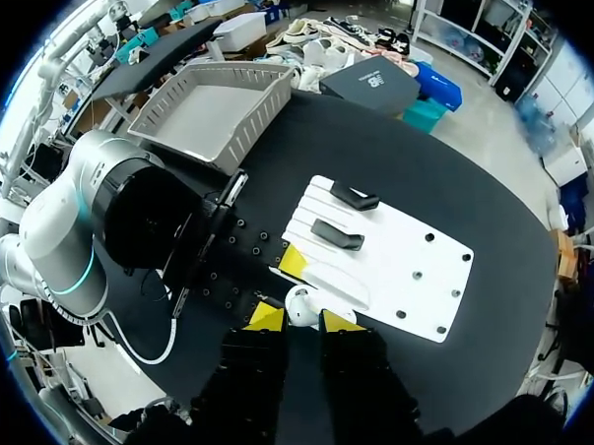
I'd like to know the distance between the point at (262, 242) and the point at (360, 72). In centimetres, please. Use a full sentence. The direct distance between the point at (262, 242) and the point at (360, 72) works out to 69.9cm.
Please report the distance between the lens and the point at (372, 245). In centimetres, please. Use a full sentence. The image puts the point at (372, 245) at a depth of 27.7cm.
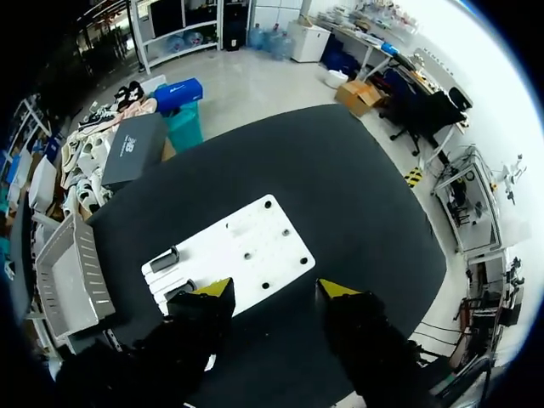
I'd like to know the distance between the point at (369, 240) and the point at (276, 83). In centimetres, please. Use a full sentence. The direct distance between the point at (369, 240) and the point at (276, 83) works out to 198.2cm.
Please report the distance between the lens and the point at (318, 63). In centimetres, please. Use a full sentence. The image puts the point at (318, 63) at a depth of 196.6cm.
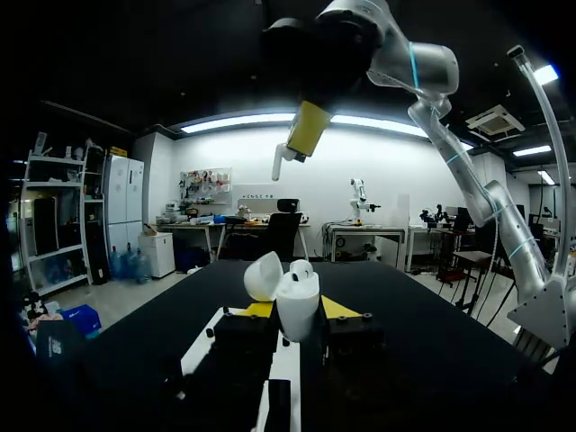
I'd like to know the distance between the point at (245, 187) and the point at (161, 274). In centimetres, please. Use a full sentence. The direct distance between the point at (245, 187) and the point at (161, 274) works out to 197.7cm.
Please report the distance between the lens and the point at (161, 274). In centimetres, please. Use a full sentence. The image puts the point at (161, 274) at a depth of 209.2cm.
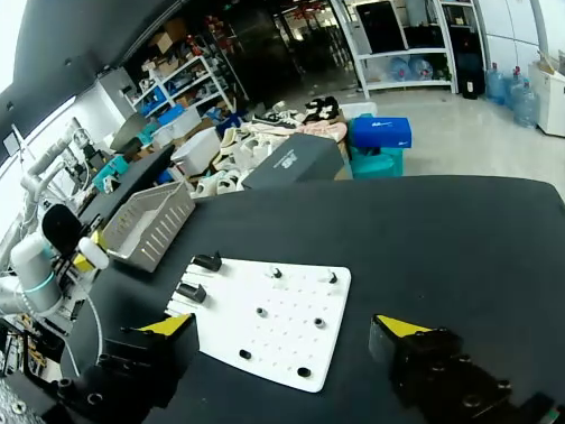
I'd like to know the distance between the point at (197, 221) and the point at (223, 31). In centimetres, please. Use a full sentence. The direct distance between the point at (197, 221) and the point at (223, 31) works out to 376.1cm.
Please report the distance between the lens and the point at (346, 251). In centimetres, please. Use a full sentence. The image puts the point at (346, 251) at a depth of 31.5cm.
